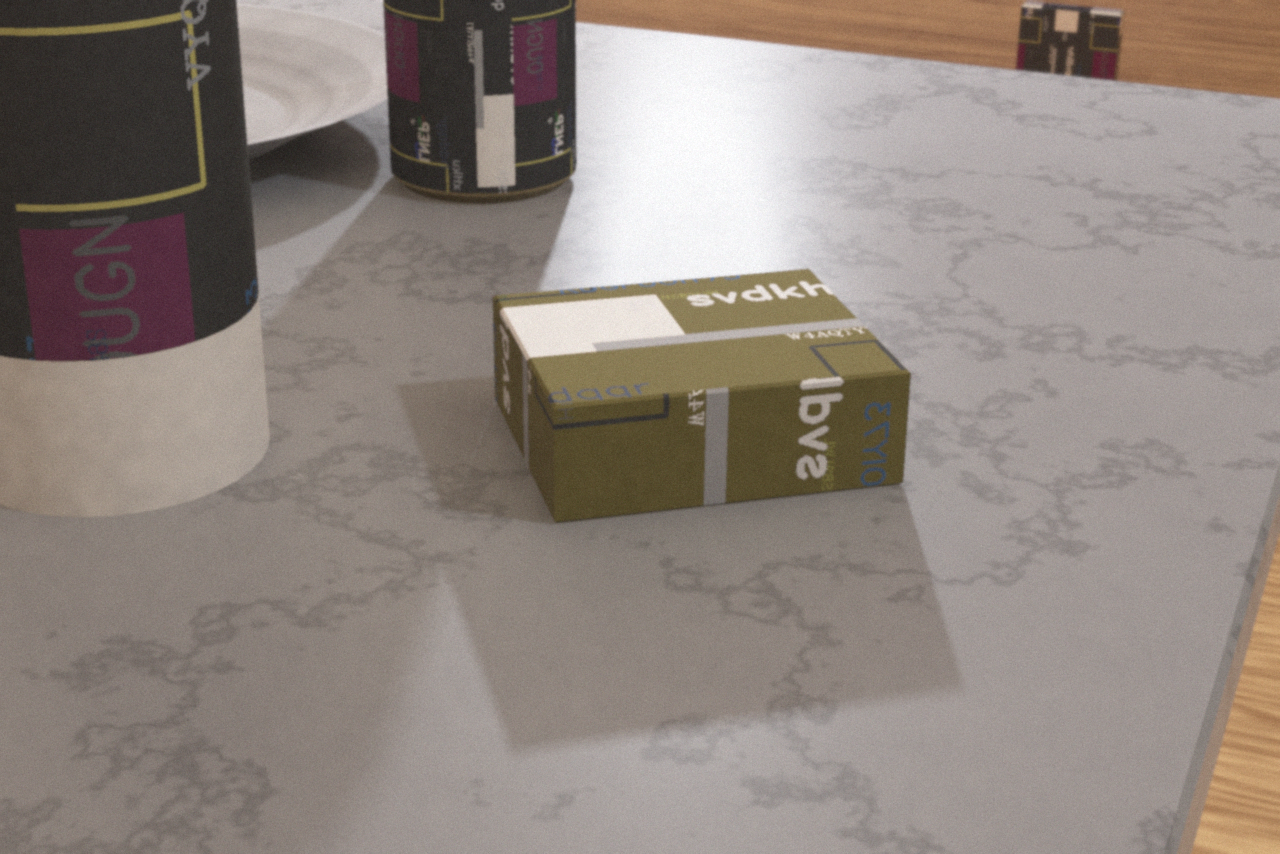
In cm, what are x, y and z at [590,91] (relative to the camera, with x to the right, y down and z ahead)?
(-2.0, -13.8, 82.0)

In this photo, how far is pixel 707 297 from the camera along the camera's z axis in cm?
52.3

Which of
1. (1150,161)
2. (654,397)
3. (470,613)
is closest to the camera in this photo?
(470,613)

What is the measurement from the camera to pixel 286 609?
1.428 ft

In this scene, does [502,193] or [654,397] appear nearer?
[654,397]

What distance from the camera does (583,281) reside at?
2.034 feet

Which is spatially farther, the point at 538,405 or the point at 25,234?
the point at 538,405

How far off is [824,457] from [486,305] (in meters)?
0.154

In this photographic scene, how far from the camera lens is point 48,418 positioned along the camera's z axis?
463mm

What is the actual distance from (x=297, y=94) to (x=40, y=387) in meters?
0.350

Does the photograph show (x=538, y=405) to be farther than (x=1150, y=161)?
No

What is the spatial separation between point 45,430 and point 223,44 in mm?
98

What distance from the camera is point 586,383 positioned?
471mm

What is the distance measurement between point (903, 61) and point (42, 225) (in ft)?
1.658

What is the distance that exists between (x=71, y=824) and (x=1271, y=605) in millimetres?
1848

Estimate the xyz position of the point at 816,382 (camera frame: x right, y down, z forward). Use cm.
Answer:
(4.2, -1.1, 47.5)

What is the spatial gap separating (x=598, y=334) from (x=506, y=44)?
196mm

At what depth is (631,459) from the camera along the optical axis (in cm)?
47.0

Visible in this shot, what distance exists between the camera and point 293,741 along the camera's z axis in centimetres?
38.9

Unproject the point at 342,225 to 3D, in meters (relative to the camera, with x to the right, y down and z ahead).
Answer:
(-0.099, -0.067, 0.666)

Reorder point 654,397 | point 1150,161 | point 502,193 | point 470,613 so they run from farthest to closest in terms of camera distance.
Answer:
point 1150,161
point 502,193
point 654,397
point 470,613

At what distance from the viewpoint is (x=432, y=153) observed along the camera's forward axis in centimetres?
67.9

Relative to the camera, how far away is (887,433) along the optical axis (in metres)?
0.486
